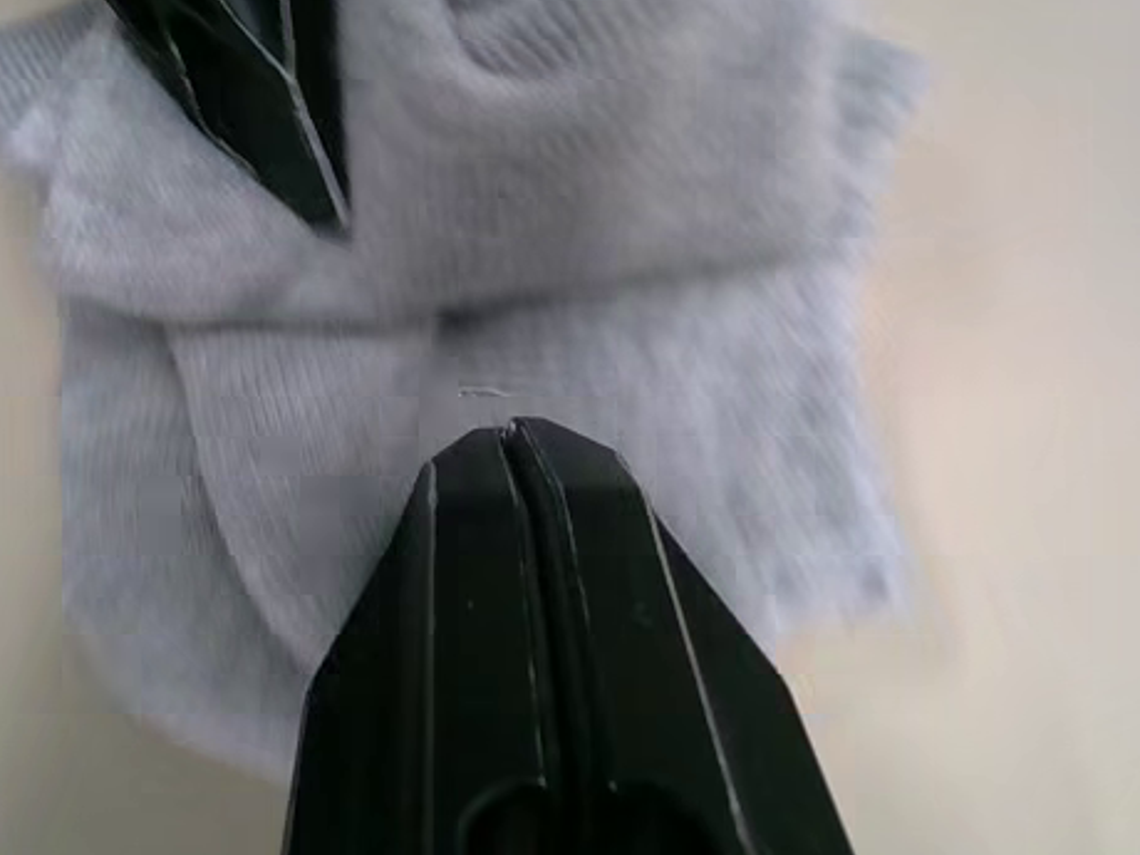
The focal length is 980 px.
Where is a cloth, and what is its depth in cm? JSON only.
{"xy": [620, 110], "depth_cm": 8.8}
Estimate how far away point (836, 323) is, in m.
0.101
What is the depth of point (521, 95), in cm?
8.8
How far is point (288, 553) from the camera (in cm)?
9.2
